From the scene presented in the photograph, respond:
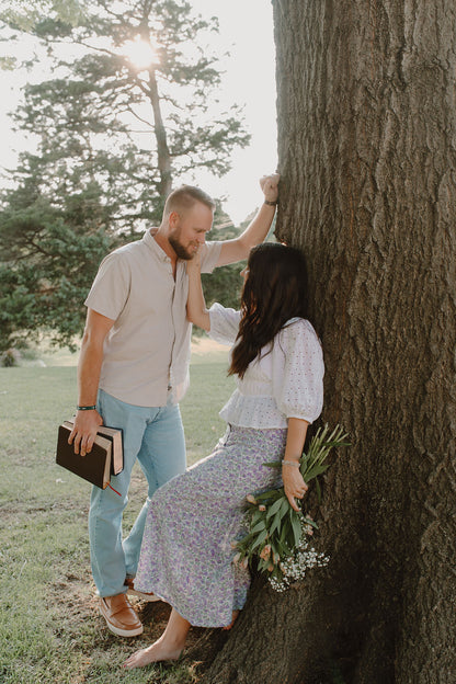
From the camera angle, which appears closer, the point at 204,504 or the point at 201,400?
the point at 204,504

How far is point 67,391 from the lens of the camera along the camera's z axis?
10797 mm

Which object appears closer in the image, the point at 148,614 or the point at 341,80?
the point at 341,80

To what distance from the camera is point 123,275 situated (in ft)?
9.60

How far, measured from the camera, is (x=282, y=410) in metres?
2.37

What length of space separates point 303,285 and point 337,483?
0.86 metres

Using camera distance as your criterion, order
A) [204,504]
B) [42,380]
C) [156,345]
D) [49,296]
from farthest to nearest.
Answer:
[49,296]
[42,380]
[156,345]
[204,504]

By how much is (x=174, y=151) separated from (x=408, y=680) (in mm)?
17110

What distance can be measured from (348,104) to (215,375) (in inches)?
428

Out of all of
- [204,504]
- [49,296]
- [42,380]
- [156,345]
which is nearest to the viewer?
[204,504]

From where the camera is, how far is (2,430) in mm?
7457

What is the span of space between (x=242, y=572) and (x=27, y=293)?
15274mm

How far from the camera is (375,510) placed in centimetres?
242

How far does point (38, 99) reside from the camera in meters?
16.9

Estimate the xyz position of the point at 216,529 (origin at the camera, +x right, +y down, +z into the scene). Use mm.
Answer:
(-51, 829, 2568)

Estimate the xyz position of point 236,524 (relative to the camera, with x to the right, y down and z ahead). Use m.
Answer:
(0.04, 0.81, 2.57)

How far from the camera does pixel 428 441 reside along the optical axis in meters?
2.29

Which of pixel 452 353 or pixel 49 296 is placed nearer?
pixel 452 353

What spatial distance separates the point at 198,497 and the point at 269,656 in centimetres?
69

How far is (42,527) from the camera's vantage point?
172 inches

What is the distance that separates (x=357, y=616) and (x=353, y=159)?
191 centimetres

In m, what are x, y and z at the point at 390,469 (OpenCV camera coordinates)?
(0.66, 0.52, 2.38)

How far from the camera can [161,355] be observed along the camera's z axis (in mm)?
3061
